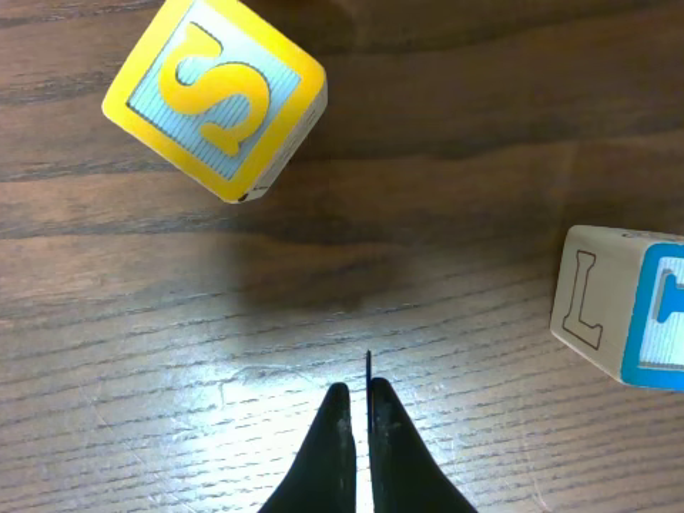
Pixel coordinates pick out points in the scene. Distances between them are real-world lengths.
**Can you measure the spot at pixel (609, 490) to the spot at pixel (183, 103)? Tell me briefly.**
That's roughly 0.149 m.

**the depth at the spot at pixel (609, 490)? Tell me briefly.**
It's 0.130 m away.

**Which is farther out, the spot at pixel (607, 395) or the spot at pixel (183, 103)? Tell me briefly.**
It's the spot at pixel (607, 395).

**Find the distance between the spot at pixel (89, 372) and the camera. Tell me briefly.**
It's about 0.122 m away.

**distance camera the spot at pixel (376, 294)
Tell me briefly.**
Roughly 0.120 m.

